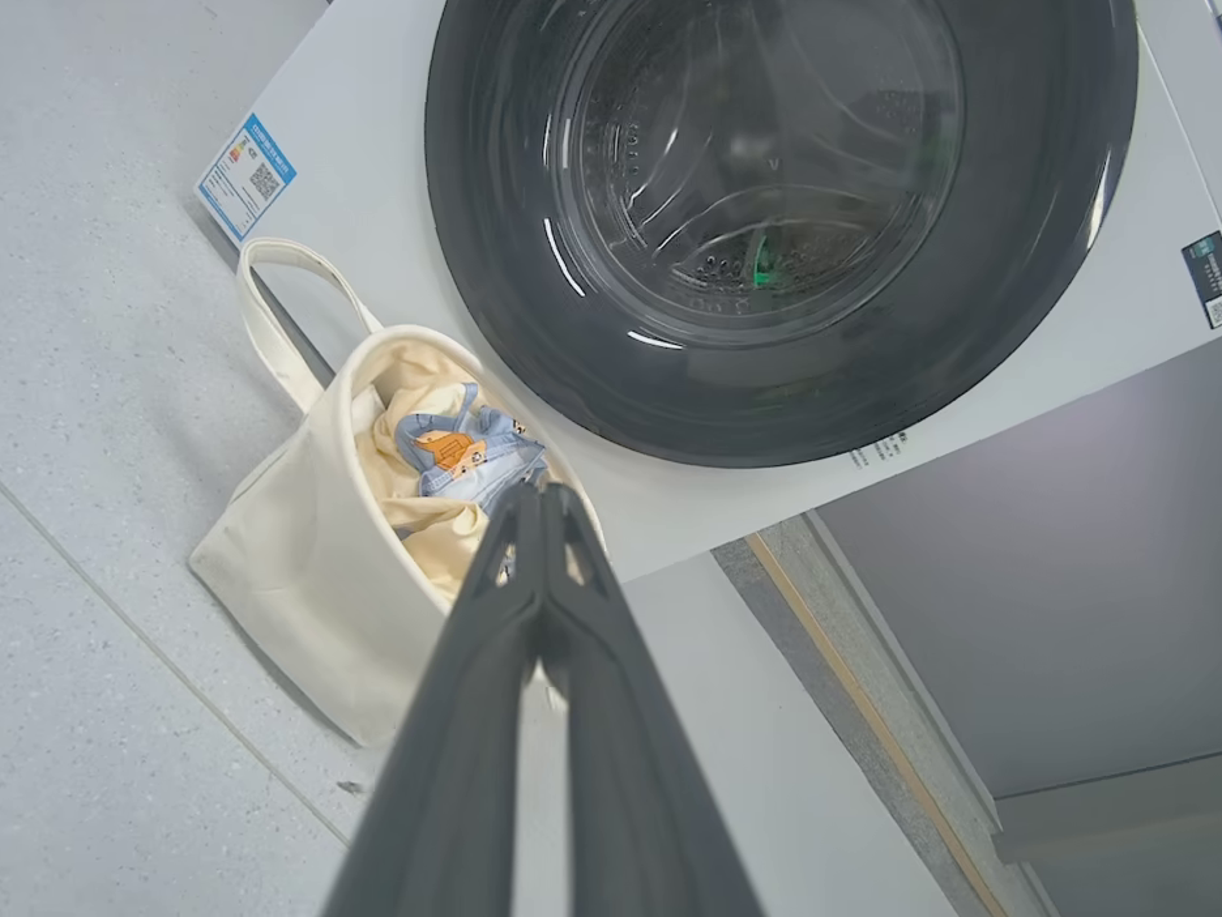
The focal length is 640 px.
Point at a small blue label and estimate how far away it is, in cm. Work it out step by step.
Location: (240, 187)
Edge pixels: (220, 156), (274, 200)
Span in pixels = sqrt((274 - 220)**2 + (200 - 156)**2) = 70 px
Real span ~ 7.0 cm
Depth = focal length * real span / span in pixels = 640 * 7.0 / 70 = 64.0 cm
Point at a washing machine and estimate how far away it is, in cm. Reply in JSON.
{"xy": [815, 216], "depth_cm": 50.5}
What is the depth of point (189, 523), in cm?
53.1
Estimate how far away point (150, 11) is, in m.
0.79
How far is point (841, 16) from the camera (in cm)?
44.7
